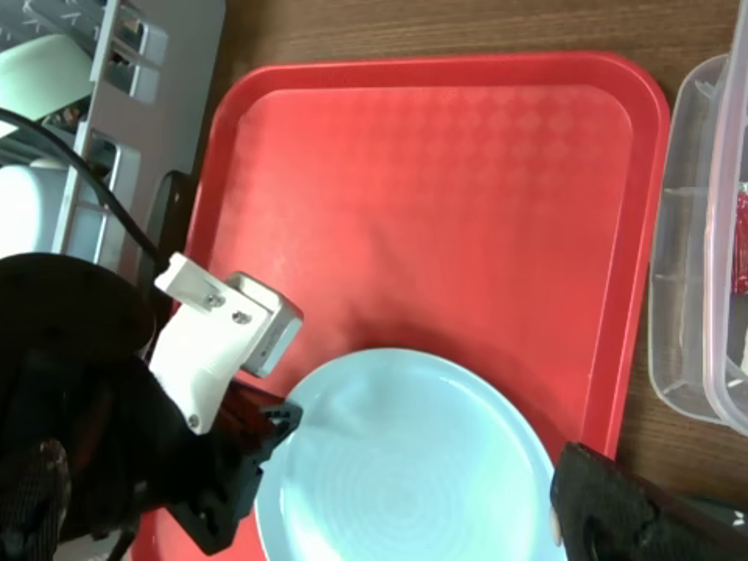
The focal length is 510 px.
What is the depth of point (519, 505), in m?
0.276
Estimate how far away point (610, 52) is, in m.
0.292
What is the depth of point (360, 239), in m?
0.343
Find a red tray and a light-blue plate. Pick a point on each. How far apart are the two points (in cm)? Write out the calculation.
Red tray: pixel (427, 192), depth: about 32.7 cm
Light-blue plate: pixel (410, 472), depth: about 30.7 cm
Offset across the image: about 17.5 cm
Depth offset = 32.7 - 30.7 = 2.0 cm
Total distance = sqrt(offset across the image^2 + depth offset^2) = sqrt(17.5^2 + 2.0^2) = 17.6 cm
